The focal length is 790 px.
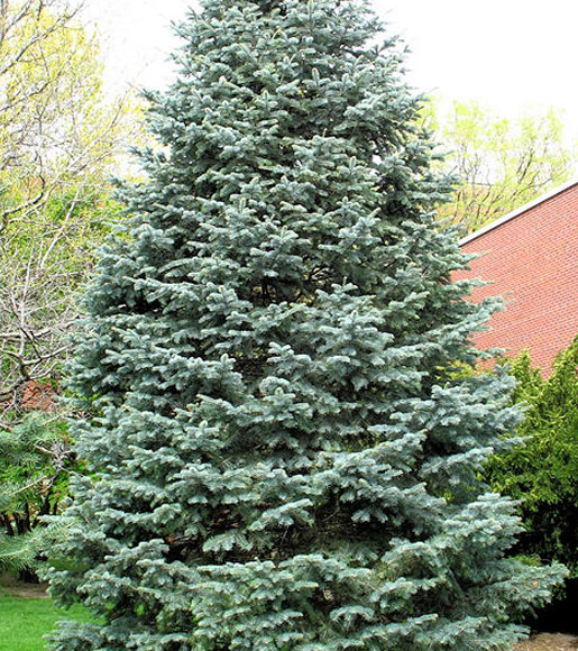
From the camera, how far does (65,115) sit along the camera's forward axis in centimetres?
1041

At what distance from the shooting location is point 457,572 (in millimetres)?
5317

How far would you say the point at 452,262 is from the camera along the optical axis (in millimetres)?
5715

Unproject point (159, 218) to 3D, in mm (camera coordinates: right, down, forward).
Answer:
(-943, -784, 5755)

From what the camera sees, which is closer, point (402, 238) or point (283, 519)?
point (283, 519)

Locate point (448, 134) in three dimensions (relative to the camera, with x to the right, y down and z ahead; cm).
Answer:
(521, -625, 2566)

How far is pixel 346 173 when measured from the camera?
5372 millimetres

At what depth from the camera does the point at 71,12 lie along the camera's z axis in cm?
1003

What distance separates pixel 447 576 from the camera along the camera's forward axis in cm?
513

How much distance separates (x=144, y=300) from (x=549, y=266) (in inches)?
297

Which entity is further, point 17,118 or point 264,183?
point 17,118

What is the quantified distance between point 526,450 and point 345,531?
142 inches

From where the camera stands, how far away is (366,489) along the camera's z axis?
4.89m

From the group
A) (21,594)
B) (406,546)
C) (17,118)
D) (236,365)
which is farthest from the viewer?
(21,594)

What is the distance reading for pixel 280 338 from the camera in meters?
5.37

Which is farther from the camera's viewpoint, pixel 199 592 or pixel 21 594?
pixel 21 594

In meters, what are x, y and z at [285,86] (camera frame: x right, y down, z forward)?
(-0.02, -1.68, 5.50)

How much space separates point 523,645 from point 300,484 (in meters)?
4.95

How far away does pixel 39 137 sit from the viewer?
1009 centimetres

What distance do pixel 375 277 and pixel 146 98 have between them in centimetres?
238

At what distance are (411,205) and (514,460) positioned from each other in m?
3.77

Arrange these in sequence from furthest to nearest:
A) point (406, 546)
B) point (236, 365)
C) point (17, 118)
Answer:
point (17, 118), point (236, 365), point (406, 546)

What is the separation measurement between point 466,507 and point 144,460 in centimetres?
205
